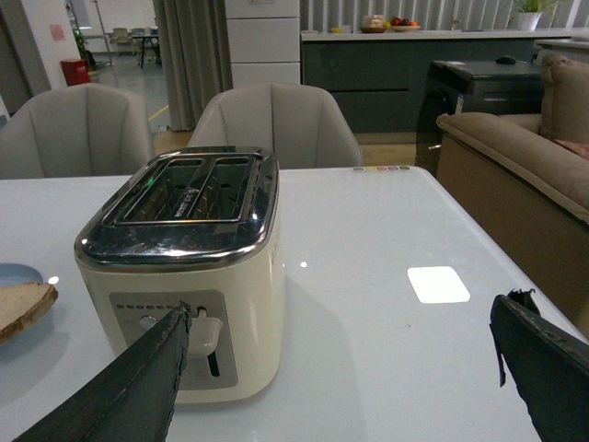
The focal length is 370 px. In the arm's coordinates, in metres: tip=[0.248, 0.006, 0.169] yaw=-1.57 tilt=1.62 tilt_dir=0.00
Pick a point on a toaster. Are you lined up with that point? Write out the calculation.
Toaster: pixel (184, 267)
Going straight down, the gripper lands: below the image
Offset right in the image ≈ -0.086 m
Offset up in the image ≈ 0.131 m
Image right, in the arm's axes = (cos(yaw), sin(yaw)) = (cos(-1.57), sin(-1.57)) = (0.001, -1.000)
Image up, in the arm's axes = (-sin(yaw), cos(yaw)) = (1.000, 0.001)
Move = offset right · image right + offset up · image up = -0.086 · (0.001, -1.000) + 0.131 · (1.000, 0.001) = (0.131, 0.086) m
Target = tip + move = (0.248, 0.006) + (0.131, 0.086) = (0.379, 0.092) m
Length of the move = √(0.131² + 0.086²) = 0.157 m
Lined up (within 0.02 m)? 0.157 ≥ 0.02, so no
